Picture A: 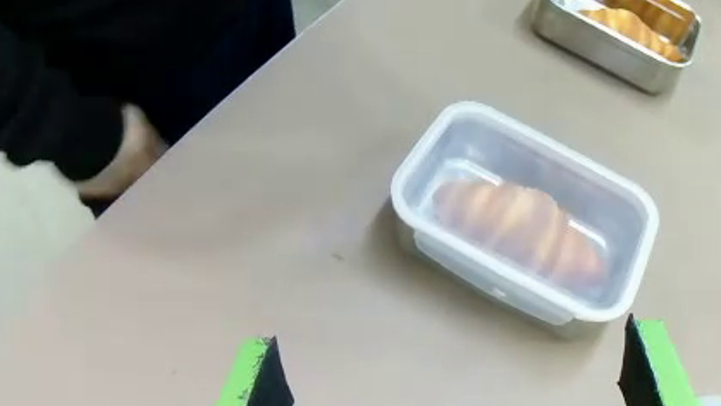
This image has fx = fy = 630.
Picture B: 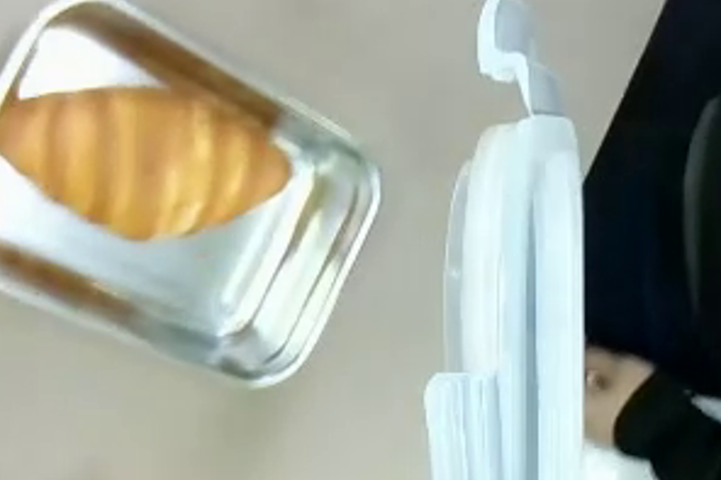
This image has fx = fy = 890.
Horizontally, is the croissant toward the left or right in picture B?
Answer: Left.
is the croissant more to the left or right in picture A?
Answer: Right.
